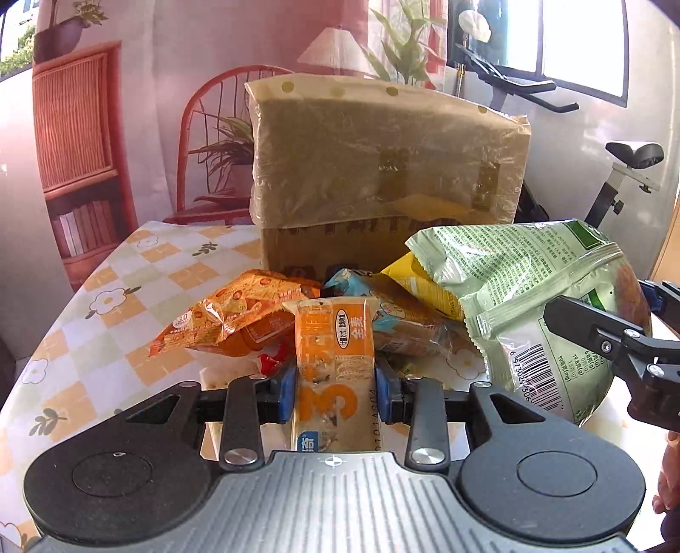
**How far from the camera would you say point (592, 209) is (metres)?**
0.824 metres

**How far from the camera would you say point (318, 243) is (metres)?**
0.301 metres

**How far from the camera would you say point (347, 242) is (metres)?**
0.305 metres

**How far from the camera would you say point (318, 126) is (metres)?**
0.240 metres

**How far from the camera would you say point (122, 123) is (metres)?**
0.477 metres

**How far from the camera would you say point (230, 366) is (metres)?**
0.251 metres

